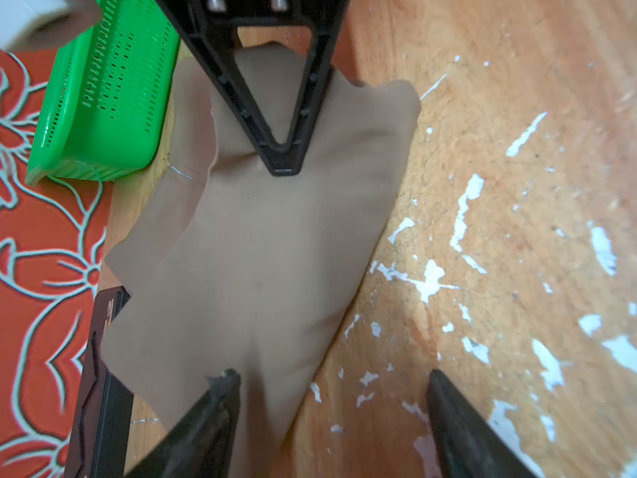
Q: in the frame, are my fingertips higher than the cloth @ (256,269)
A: No.
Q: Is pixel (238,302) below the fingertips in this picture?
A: No.
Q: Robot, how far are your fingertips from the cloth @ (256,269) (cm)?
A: It measures 6.2 cm.
